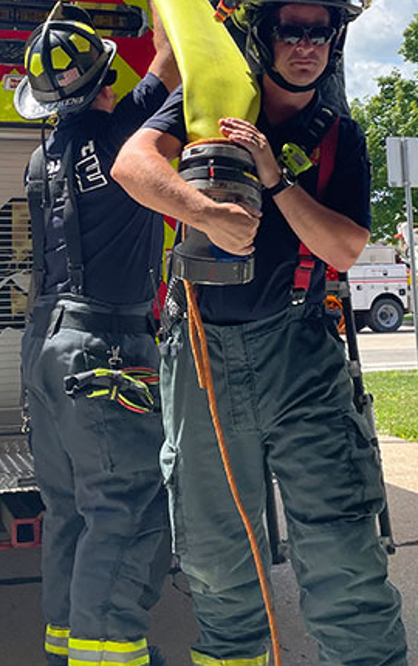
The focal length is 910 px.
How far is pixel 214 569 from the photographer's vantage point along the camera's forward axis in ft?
8.72

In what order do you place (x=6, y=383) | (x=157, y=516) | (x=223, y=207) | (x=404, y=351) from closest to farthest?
1. (x=223, y=207)
2. (x=157, y=516)
3. (x=6, y=383)
4. (x=404, y=351)

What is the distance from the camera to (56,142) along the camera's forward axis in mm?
3215

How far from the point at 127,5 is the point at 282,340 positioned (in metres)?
2.12

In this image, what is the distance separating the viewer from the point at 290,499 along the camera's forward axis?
2.58 metres

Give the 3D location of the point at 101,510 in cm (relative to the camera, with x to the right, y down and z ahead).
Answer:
(-34, 56, 296)

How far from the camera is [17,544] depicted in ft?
11.0

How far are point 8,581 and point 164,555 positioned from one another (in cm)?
149

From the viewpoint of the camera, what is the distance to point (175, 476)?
267cm

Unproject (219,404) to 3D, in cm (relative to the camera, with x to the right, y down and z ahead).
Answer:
(3, 20, 259)

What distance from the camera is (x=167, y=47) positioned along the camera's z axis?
2.94 metres

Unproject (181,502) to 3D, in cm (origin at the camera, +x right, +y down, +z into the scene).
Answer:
(-8, 48, 267)

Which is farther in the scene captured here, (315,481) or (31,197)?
(31,197)

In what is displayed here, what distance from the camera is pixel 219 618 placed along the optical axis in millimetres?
2724

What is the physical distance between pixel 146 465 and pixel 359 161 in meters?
1.19

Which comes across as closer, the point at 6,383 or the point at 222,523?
the point at 222,523

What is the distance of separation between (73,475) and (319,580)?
971 mm

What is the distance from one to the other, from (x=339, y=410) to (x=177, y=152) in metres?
0.84

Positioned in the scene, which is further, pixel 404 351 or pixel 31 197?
pixel 404 351

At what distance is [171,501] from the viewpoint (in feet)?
8.84

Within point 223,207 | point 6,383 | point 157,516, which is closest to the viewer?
point 223,207

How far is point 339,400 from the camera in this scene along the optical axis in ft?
8.42

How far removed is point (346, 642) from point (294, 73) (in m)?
1.54
